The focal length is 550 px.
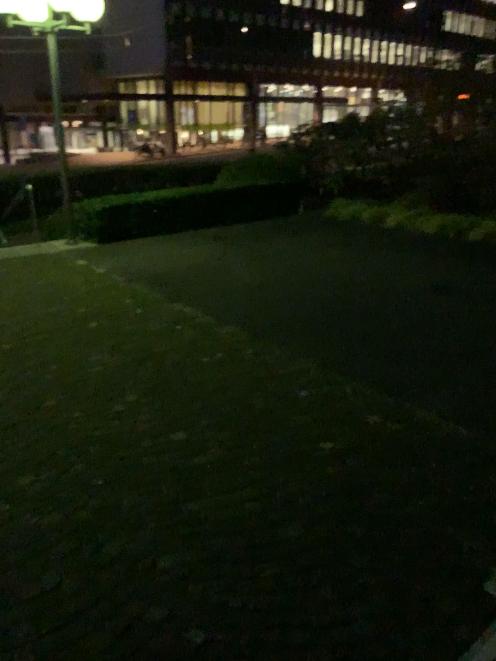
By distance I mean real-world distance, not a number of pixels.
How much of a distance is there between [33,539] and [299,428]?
1.72 m

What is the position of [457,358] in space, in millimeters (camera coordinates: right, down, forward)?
(1774, 301, 4676)

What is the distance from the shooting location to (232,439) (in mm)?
3523

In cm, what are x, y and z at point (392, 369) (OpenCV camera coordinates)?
(119, 38, 453)

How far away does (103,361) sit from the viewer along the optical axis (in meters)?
4.62

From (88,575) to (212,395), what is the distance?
1768 mm

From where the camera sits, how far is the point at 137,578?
2.46 meters

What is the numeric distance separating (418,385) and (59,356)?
2972mm

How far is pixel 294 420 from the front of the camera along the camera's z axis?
3.74 m

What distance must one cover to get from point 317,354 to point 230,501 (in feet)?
7.00

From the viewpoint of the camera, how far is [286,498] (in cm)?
297

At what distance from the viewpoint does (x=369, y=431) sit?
3.63 meters

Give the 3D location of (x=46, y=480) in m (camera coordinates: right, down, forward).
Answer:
(-1.13, 0.88, 3.12)

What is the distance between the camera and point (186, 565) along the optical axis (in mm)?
2525

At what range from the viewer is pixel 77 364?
4586mm

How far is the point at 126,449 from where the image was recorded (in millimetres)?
3408
